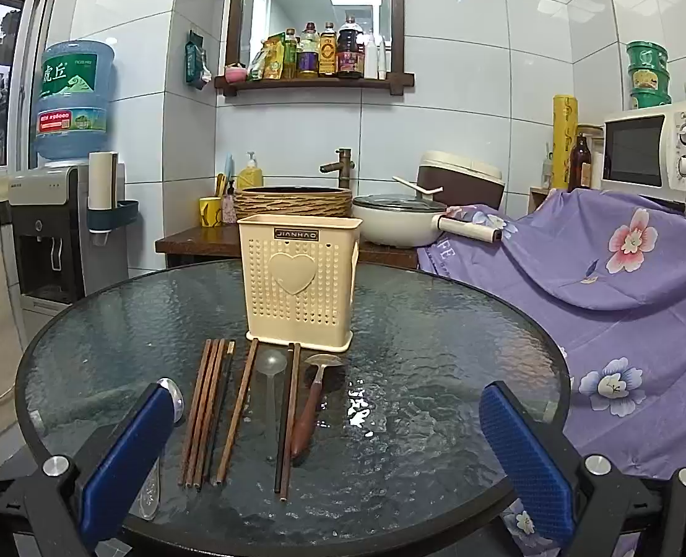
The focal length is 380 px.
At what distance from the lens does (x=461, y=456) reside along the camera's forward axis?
287mm

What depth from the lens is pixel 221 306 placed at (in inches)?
23.53

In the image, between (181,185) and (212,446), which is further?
(181,185)

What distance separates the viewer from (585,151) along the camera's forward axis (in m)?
1.007

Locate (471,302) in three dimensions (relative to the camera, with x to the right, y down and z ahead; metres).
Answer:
(0.231, 0.044, 0.659)

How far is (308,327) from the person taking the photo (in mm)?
463

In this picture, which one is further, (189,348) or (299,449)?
(189,348)

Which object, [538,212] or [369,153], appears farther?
[369,153]

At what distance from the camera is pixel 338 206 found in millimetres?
1128

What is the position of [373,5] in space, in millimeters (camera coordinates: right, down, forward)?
(133, -1078, 1227)

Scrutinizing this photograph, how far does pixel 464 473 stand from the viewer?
0.876ft

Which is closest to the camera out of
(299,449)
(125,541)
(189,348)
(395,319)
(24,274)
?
(125,541)

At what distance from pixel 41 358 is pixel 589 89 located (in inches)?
68.04

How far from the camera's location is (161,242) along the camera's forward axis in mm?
1078

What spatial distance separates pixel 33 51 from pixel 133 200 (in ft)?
2.390

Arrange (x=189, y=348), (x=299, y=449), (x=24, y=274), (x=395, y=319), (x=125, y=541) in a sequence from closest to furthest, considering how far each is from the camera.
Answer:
(x=125, y=541), (x=299, y=449), (x=189, y=348), (x=395, y=319), (x=24, y=274)

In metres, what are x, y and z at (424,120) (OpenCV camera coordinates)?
(0.315, -0.598, 1.346)

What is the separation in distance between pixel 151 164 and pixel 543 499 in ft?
4.198

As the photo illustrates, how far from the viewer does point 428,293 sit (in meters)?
0.707

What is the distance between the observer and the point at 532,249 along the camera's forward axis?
918 mm

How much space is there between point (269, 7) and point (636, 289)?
158.6 cm

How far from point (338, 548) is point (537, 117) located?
156.5 cm

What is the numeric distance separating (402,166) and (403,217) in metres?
0.481
